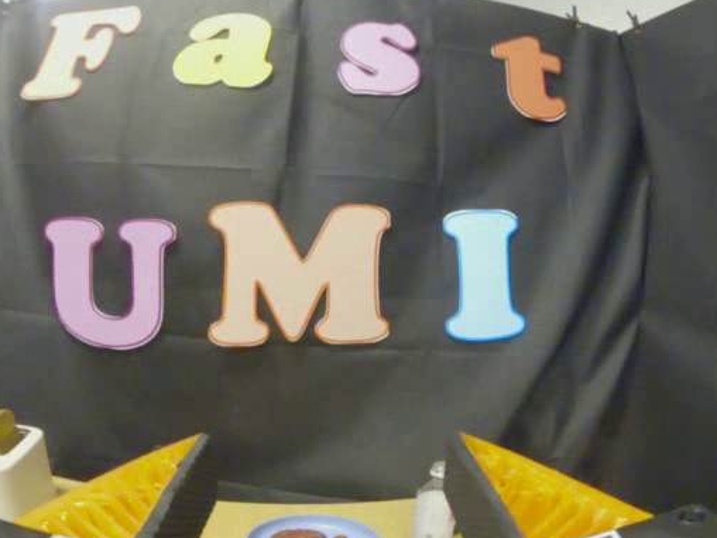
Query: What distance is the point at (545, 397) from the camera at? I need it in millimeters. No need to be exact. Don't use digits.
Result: Eight hundred fifty-seven millimetres.
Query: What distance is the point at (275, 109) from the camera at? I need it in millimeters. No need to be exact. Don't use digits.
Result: Nine hundred ten millimetres.
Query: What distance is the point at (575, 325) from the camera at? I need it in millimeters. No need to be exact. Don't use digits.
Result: Eight hundred seventy-six millimetres.
